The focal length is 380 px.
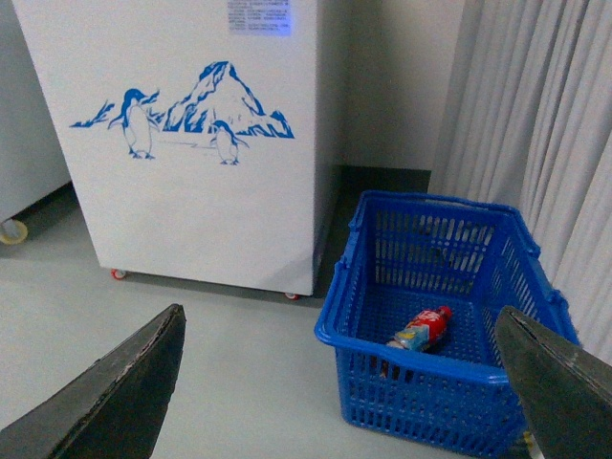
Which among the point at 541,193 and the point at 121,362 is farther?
the point at 541,193

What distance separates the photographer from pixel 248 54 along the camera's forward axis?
575mm

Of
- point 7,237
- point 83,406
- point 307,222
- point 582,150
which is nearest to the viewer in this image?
point 83,406

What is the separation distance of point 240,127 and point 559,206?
534 mm

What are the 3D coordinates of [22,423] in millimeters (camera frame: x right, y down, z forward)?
(-47, 31, 62)

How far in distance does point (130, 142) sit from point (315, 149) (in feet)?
1.109

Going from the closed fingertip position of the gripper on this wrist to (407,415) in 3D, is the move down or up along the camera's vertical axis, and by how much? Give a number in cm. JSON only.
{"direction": "down", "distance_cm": 24.2}

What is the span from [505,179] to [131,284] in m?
0.889

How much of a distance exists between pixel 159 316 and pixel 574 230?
64.0 cm

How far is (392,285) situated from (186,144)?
0.531 metres

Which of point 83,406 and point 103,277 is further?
point 103,277

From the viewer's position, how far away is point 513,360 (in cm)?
9.3

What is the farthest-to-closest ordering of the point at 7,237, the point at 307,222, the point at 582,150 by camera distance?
the point at 7,237, the point at 307,222, the point at 582,150

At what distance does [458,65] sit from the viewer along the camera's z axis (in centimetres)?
93.4

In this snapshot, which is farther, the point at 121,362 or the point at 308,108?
the point at 308,108

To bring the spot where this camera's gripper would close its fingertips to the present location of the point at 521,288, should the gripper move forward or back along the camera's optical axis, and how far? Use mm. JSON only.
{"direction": "forward", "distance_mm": 459}

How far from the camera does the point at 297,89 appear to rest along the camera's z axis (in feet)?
1.950

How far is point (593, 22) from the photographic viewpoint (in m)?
0.496

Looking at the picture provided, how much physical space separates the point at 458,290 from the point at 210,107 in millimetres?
632

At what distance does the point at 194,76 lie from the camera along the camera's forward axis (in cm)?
60.4

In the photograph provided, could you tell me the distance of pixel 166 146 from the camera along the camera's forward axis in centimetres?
68.0

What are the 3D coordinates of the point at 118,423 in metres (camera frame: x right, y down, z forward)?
(-0.036, 0.036, 0.071)

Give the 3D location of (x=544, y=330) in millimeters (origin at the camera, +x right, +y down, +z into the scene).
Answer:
(55, 22, 87)

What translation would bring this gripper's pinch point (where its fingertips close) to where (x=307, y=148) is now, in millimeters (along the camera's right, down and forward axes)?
(-6, -166, 542)

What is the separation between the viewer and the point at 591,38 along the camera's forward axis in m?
0.501

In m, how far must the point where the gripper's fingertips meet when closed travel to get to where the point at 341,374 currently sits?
0.471

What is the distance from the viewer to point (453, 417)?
20.72 inches
